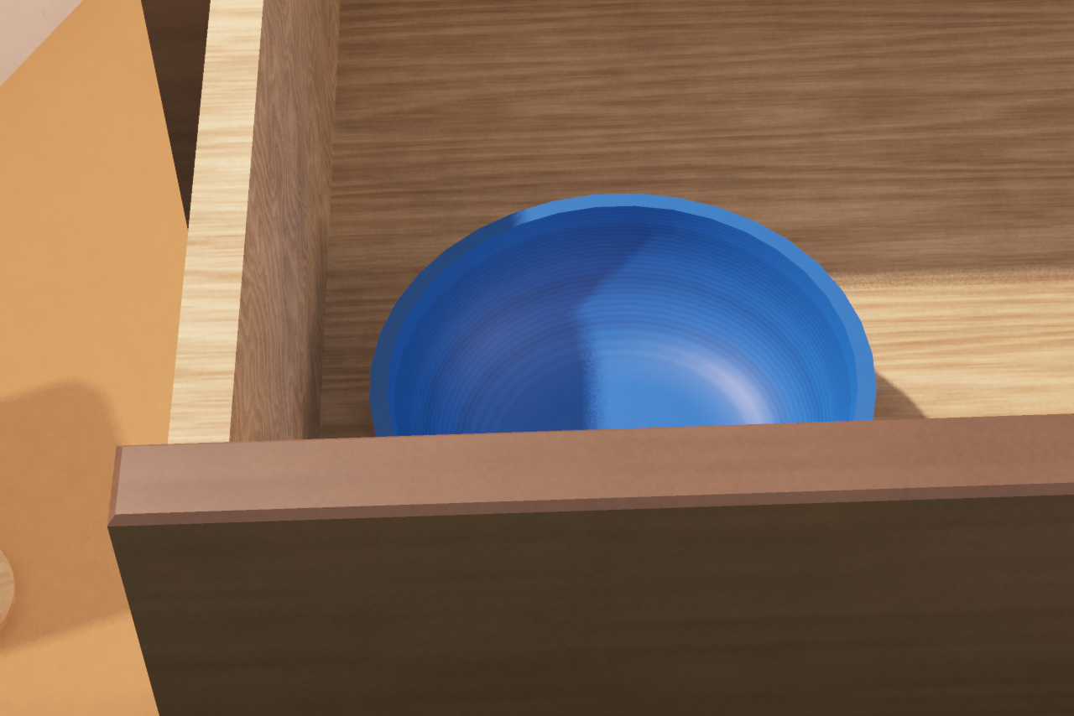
the depth at the spot at pixel 7,599? No need to be exact. Answer: 1080 millimeters
how far apart the spot at pixel 52,390 and the spot at pixel 275,703
No need to be exact. Answer: 853 millimeters
When you look at this picture and think about how far things are from the camera, which would you say is nearer, the spot at pixel 707,60 or the spot at pixel 275,703? Answer: the spot at pixel 275,703
Depth to the spot at pixel 52,390, please. No need to be exact. Answer: 1162 millimeters
Quick one: depth of the spot at pixel 811,263? No need to be exact. Answer: 437 millimeters
